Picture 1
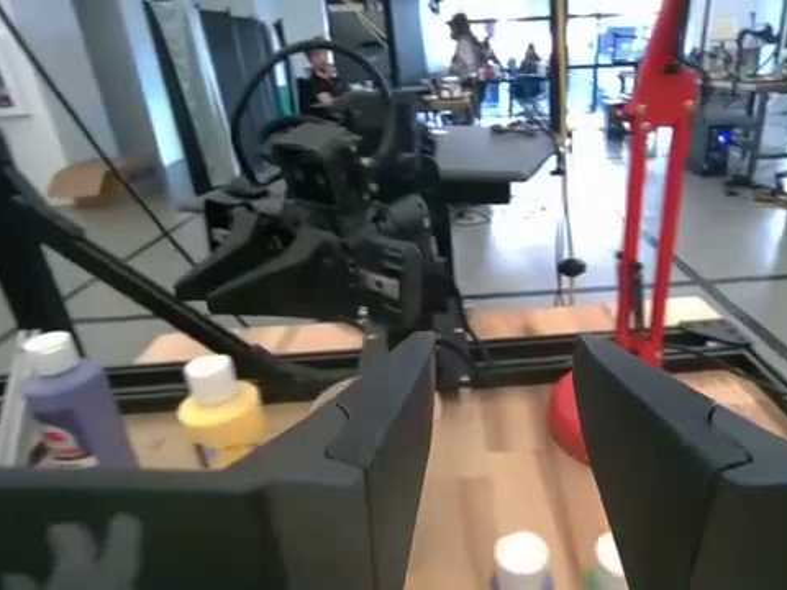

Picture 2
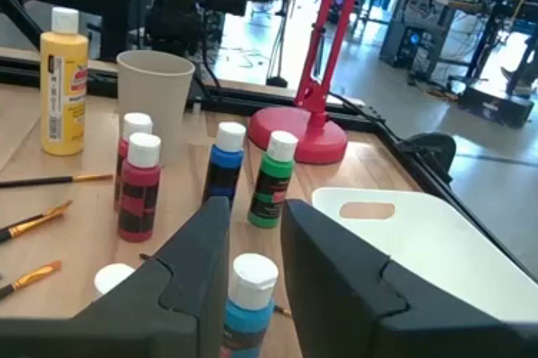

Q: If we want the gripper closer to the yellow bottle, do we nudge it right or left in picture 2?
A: Left.
